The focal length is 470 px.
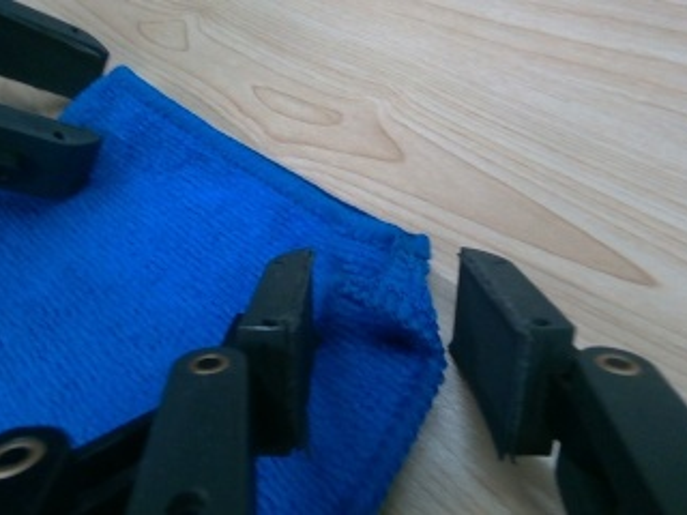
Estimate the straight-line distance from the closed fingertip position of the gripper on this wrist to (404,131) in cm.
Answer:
5.5

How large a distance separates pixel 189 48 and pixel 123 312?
0.383 ft

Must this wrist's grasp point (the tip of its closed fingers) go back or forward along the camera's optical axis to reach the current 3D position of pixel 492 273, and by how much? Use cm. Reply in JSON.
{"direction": "back", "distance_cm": 3.0}

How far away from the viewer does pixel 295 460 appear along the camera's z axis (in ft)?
0.278

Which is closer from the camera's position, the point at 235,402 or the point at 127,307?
the point at 235,402

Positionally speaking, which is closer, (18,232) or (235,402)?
(235,402)

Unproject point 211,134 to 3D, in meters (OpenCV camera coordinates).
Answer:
(-0.039, -0.036, 0.137)

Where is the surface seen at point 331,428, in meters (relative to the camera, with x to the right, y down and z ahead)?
(-0.002, 0.031, 0.086)

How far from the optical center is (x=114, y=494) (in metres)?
0.060

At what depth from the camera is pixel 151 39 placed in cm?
18.3

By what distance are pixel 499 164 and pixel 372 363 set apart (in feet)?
0.244

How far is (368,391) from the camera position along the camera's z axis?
0.087 metres

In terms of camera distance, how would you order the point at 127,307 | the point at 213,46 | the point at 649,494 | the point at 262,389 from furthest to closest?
the point at 213,46 > the point at 127,307 > the point at 262,389 > the point at 649,494

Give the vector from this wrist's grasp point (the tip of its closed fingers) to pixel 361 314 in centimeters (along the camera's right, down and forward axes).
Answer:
(-0.6, 0.5, -2.0)

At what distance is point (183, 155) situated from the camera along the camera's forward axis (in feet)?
0.439

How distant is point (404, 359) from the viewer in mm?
87

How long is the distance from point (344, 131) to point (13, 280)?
99 millimetres

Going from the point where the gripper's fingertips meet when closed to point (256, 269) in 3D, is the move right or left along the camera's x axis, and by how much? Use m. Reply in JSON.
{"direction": "left", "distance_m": 0.029}

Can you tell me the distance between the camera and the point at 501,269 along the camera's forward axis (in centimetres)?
8.4

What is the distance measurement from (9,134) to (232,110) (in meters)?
0.064

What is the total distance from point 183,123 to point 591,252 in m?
0.119

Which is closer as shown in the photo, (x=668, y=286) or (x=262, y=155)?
(x=668, y=286)

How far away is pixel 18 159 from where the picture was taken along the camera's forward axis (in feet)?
0.420

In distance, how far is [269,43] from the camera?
17.1 centimetres

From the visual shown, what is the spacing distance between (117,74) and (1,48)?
0.114 feet

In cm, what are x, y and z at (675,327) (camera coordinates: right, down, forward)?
(7.5, 1.6, 10.4)

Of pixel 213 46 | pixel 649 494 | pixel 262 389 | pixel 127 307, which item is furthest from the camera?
pixel 213 46
